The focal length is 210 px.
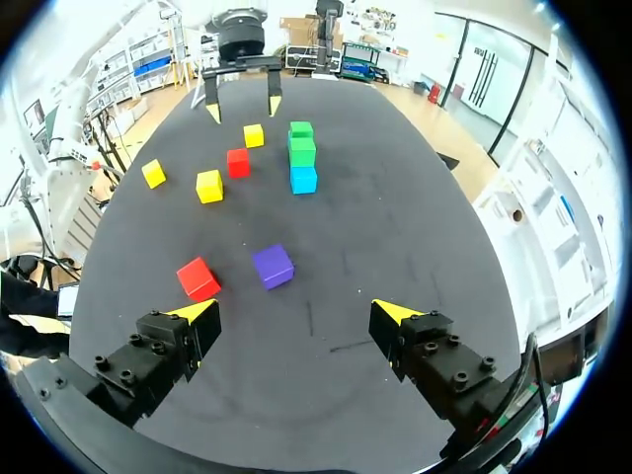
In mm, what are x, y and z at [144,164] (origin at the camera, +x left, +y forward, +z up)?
(308, 308, 128)

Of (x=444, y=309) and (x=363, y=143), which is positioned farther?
(x=363, y=143)

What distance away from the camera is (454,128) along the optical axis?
8.125ft

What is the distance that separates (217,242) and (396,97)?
12.780ft

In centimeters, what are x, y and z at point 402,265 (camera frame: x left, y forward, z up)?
(-11.9, 22.7, -4.2)

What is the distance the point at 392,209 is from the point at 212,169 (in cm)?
27.9

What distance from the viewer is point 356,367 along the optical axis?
16.3cm

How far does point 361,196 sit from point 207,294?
0.233 m

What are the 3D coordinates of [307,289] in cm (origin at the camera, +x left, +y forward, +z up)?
(-0.5, 20.6, -6.1)

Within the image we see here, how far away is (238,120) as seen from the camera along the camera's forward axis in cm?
39.5

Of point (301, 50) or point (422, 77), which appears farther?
point (422, 77)

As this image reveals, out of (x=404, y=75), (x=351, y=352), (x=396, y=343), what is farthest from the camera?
(x=404, y=75)

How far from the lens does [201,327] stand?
80 millimetres

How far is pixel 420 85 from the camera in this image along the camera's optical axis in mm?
3206

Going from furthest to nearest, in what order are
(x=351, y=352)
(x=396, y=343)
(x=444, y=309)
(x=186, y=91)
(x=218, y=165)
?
(x=186, y=91) → (x=218, y=165) → (x=444, y=309) → (x=351, y=352) → (x=396, y=343)

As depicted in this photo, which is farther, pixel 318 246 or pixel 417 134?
pixel 417 134

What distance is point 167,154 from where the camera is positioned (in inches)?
12.75

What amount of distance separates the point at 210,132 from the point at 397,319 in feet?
1.438

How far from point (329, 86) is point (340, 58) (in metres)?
3.411

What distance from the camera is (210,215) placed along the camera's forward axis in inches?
9.84

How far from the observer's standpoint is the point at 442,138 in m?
2.132

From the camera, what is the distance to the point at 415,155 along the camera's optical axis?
369 millimetres

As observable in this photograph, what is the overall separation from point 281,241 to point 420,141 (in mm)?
420
